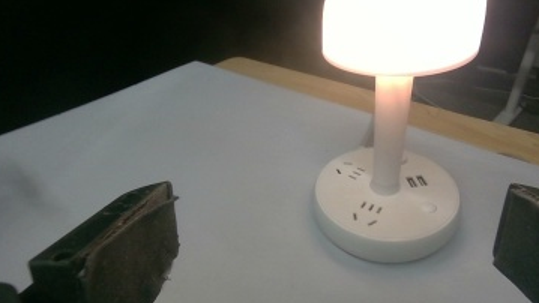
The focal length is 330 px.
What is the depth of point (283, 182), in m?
0.328
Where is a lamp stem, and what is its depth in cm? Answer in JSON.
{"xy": [394, 86], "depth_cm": 20.1}
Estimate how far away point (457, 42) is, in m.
0.171
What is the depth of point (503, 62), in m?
2.019
